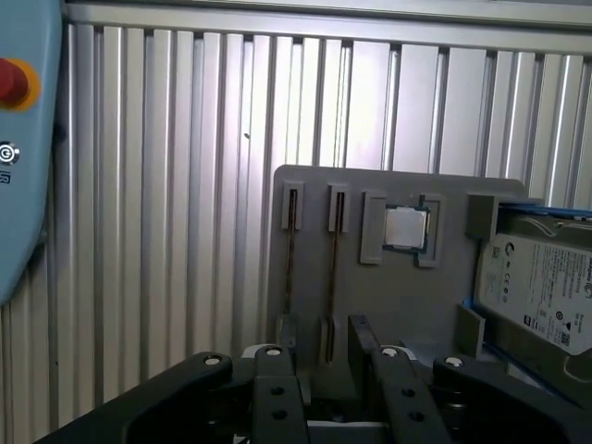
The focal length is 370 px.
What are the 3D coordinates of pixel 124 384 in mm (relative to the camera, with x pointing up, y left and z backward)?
(-140, 153, -321)

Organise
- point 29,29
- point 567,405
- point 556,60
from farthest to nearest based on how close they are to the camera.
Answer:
1. point 556,60
2. point 29,29
3. point 567,405

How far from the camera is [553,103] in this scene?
298mm

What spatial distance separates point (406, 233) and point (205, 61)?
0.212m

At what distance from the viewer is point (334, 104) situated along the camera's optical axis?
29.7 centimetres

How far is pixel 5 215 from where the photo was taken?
272 millimetres

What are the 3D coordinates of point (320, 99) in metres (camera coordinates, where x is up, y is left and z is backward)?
(0.103, -0.019, -0.296)

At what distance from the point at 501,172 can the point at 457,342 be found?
14.7cm

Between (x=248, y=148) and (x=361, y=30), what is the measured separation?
0.130 metres

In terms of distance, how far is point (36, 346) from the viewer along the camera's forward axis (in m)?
0.318

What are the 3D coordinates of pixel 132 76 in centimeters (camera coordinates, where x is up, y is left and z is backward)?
(12.2, 13.3, -29.3)

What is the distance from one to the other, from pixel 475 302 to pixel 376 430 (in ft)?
0.820

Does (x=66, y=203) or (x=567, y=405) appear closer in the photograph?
(x=567, y=405)

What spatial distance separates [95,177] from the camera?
0.991 feet

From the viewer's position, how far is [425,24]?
289mm

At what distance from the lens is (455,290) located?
1.000 feet

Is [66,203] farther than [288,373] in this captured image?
Yes

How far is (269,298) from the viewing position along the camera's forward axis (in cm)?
30.6

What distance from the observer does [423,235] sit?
0.290 metres

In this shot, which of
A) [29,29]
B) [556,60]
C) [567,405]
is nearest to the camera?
[567,405]

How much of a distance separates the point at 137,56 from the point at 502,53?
295 millimetres

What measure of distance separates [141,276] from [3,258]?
0.100 meters
